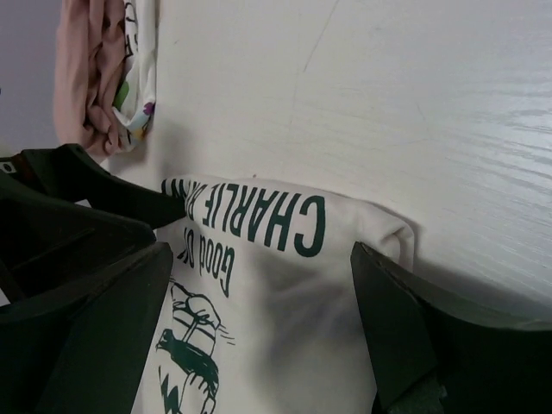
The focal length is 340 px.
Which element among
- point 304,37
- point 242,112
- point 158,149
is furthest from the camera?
point 158,149

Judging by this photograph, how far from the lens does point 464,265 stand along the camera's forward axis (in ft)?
0.379

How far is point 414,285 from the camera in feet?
0.312

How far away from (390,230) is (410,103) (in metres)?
0.050

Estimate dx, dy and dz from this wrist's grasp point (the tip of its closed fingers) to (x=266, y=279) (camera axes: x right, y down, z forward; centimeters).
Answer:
(0.1, 1.7, 1.9)

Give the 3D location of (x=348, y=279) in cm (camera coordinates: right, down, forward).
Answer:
(3.1, 2.8, 14.4)

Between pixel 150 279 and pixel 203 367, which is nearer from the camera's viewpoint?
pixel 150 279

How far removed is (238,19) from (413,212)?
0.606ft

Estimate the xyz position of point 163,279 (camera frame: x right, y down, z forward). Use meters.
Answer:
(-0.047, 0.028, 0.140)

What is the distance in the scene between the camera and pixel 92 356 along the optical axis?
0.085 metres

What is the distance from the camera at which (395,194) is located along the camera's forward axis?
137 millimetres

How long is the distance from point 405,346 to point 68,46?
0.405m

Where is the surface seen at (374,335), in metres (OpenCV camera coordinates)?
(0.034, 0.043, 0.117)

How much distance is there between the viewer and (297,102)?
18.3 centimetres

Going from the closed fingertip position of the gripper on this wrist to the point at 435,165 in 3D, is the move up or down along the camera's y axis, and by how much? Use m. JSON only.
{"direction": "up", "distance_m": 0.034}

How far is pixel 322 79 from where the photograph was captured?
0.168 metres

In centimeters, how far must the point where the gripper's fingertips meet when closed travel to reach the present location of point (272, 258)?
1.8

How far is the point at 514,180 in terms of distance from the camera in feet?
0.339

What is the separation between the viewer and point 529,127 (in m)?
0.100

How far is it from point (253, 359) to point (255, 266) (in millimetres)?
46

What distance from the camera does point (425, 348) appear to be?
7.8 centimetres

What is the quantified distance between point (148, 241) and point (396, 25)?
174 mm

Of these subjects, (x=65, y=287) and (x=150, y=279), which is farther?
(x=150, y=279)

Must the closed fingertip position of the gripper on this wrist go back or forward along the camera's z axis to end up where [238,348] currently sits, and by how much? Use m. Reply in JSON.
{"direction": "forward", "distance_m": 0.030}

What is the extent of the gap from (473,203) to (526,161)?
0.019m

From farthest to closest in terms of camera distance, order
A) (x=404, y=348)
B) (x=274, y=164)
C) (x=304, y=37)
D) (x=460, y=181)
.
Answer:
(x=274, y=164) > (x=304, y=37) > (x=460, y=181) > (x=404, y=348)
